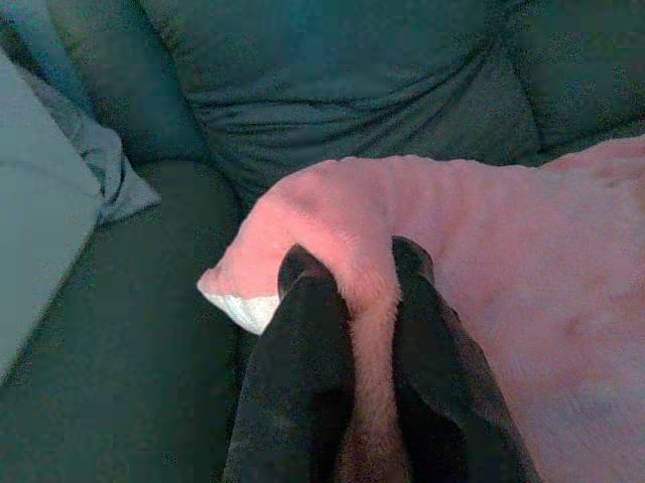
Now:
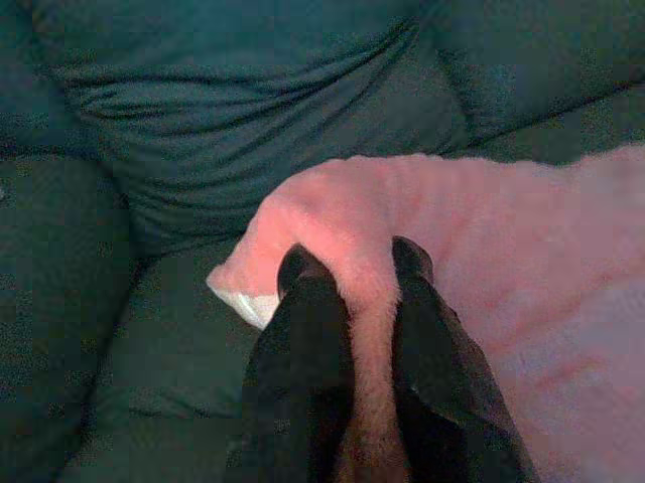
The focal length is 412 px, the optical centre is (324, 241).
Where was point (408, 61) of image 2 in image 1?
[483, 80]
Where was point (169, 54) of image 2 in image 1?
[283, 82]
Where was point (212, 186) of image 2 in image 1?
hidden
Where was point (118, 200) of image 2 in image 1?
[235, 200]
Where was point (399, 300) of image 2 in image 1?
on the gripper
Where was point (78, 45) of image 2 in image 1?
[210, 75]
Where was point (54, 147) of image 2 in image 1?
[184, 155]
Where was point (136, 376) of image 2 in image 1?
hidden
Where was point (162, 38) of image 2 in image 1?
[278, 69]
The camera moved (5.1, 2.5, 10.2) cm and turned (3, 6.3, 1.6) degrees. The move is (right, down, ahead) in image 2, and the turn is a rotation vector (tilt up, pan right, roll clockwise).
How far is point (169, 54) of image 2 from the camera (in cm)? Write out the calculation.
Same point in image 1: (283, 82)
Lens distortion: small
Without the rotation = (283, 82) rotated by (-3, -6.3, -1.6) degrees = (234, 106)
Disparity in x = 234 - 169 = 65 px
Pixels from centre = 234 - 324 = -90 px
Depth = (focal length * move right - pixels from centre * move ahead) / disparity = (412 * 5.1 - (-90) * 10.2) / 65 = (2101.2 - (-918)) / 65 = 3019.2 / 65 = 46.4 cm
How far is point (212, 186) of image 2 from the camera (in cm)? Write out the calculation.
Same point in image 1: hidden, so can't triangulate
Estimated depth ≈ 50.3 cm
